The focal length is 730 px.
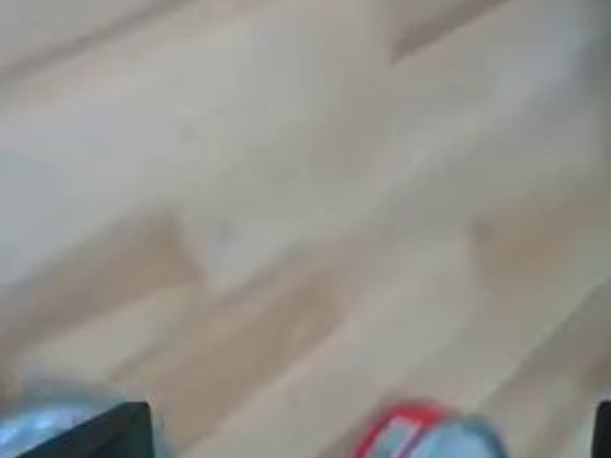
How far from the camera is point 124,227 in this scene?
250 millimetres

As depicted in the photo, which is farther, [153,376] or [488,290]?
[488,290]

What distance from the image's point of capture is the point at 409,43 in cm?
33.1

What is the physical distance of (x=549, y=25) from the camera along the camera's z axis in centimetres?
39.5

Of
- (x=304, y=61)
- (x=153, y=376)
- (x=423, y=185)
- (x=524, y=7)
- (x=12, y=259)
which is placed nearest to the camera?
(x=12, y=259)

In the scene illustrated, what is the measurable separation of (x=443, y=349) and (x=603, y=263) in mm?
148

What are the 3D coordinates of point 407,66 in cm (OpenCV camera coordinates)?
(4.5, -7.1, 33.1)

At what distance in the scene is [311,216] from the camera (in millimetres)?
300

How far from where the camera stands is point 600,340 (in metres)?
0.444

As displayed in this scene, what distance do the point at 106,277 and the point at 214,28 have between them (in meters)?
0.098

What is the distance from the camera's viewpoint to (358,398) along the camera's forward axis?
1.047 ft

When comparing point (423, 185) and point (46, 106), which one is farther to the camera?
point (423, 185)

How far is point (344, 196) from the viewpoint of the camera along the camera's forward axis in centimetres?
31.1

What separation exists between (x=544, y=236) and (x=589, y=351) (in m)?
0.088

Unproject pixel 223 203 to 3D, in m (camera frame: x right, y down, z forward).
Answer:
(-0.031, -0.009, 0.274)

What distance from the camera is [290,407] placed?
11.68 inches

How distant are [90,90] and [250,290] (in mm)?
93

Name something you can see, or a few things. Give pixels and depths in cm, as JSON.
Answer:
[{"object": "table", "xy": [261, 396], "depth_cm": 28.8}]
